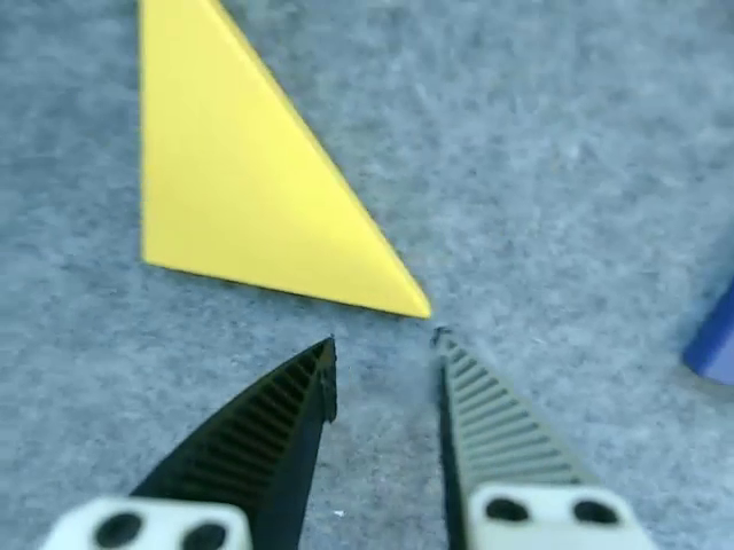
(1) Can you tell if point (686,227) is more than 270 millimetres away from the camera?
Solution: nope
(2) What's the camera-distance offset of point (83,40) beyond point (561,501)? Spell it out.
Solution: twenty-nine millimetres
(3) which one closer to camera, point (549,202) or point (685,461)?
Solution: point (549,202)
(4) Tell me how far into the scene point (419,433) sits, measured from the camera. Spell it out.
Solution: one hundred fifty-two millimetres
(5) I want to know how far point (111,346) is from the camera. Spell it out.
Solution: one hundred thirty-nine millimetres
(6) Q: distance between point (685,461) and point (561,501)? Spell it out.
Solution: one hundred seven millimetres
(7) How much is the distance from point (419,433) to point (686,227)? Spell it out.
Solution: eighty-eight millimetres
